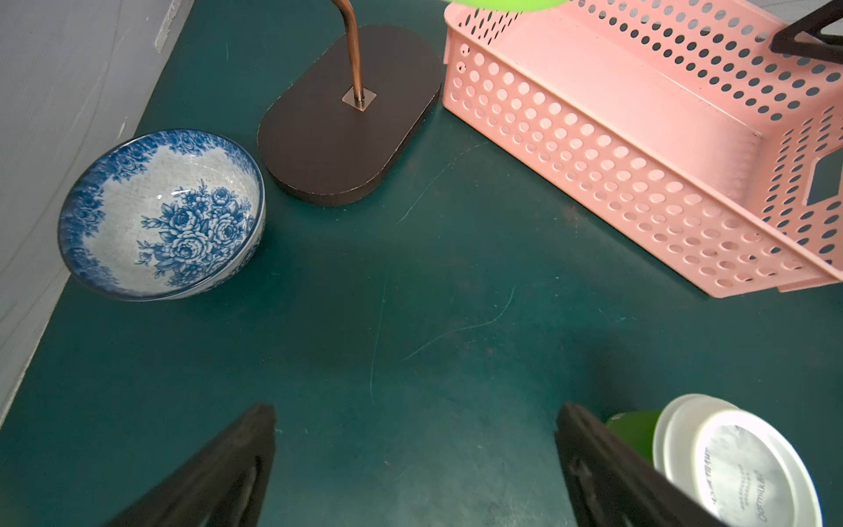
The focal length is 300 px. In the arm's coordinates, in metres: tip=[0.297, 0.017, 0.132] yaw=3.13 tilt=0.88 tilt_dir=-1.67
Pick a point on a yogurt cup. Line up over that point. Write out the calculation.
Yogurt cup: at (734, 466)
Spot straight below the gripper: (399, 407)
Offset right in the image ~ 0.167 m
Offset up in the image ~ -0.024 m
Image right, in the arm's axes = (cos(yaw), sin(yaw)) = (cos(3.13), sin(3.13)) = (-1.000, 0.012)
Image up, in the arm's axes = (-sin(yaw), cos(yaw)) = (-0.012, -1.000)
Move = offset right * image right + offset up * image up = 0.167 * (-1.000, 0.012) + (-0.024) * (-0.012, -1.000) = (-0.167, 0.026) m
Target = tip + move = (0.297, 0.017) + (-0.167, 0.026) = (0.130, 0.043) m
Distance to move = sqrt((-0.167)**2 + 0.026**2) = 0.169 m
Already lined up (within 0.02 m)? 0.169 >= 0.02, so no
